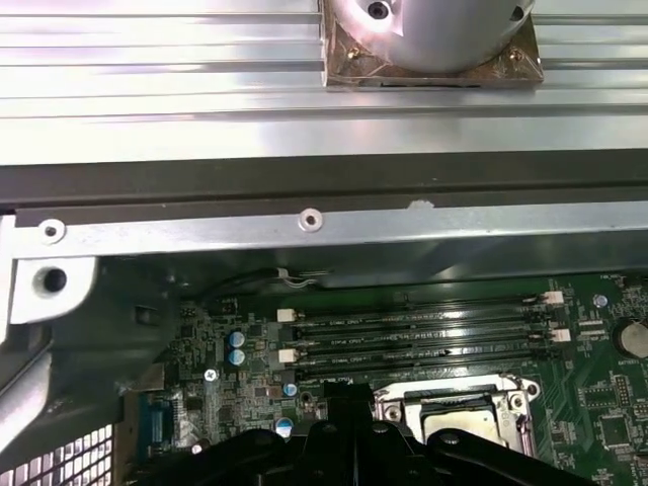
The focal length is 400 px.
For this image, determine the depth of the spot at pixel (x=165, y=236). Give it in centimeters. 7.9 cm
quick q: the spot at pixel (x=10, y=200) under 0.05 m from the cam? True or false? False
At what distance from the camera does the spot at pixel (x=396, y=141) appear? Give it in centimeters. 28.2 cm
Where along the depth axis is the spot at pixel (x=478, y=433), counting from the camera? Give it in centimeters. 21.2 cm
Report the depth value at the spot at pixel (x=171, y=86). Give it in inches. 10.7 in
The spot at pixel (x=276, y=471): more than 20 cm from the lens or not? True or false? False
